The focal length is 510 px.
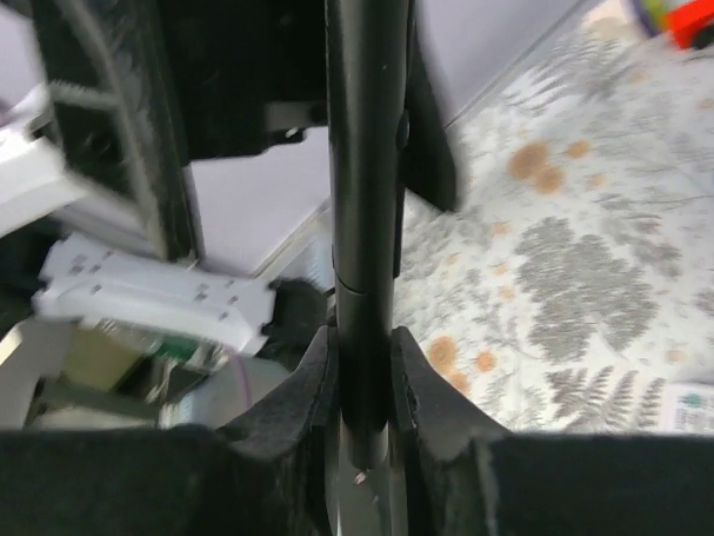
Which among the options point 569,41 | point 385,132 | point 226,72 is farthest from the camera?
point 569,41

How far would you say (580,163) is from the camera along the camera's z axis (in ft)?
1.56

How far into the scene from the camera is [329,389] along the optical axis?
9.7cm

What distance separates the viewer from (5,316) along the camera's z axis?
40.8cm

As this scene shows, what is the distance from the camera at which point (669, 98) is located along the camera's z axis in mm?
429

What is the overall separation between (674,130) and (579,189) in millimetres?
88

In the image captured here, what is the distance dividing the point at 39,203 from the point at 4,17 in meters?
0.38

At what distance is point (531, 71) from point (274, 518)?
61.4 cm

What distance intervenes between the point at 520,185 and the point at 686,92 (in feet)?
0.53

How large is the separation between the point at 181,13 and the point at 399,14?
0.09 meters

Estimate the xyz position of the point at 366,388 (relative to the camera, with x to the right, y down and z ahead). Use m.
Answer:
(0.002, 0.028, 0.118)

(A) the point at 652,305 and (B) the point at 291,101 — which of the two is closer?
(B) the point at 291,101

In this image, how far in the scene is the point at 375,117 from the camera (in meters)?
0.08

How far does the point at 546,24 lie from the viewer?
0.59 meters

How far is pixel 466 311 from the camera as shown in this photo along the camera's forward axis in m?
0.51

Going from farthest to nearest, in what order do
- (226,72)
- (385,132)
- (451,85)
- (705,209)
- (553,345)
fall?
(451,85) → (553,345) → (705,209) → (226,72) → (385,132)

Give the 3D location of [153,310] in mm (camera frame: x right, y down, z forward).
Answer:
(-177, 37, 447)

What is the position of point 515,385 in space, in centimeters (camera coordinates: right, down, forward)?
(13.8, 10.2, 43.7)

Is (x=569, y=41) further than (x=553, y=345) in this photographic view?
Yes

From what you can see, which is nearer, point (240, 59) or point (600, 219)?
point (240, 59)

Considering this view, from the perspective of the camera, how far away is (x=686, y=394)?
31.7 centimetres

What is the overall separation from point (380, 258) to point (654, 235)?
1.226ft

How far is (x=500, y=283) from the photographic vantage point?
491 mm
